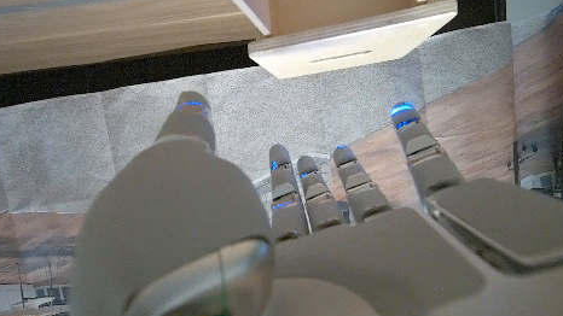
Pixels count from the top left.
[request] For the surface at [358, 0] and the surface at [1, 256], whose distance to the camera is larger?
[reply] The surface at [1, 256]
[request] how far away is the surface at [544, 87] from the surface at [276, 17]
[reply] 71.5 centimeters
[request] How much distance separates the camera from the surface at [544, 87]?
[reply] 63.6 centimeters
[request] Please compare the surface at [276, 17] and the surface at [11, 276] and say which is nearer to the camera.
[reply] The surface at [276, 17]
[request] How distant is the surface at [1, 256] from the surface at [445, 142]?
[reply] 95.9 centimeters
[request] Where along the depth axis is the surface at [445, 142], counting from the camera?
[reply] 58.7 centimeters
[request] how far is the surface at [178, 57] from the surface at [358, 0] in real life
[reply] 43.9 centimeters
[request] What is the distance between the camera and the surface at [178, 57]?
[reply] 54.6 centimeters
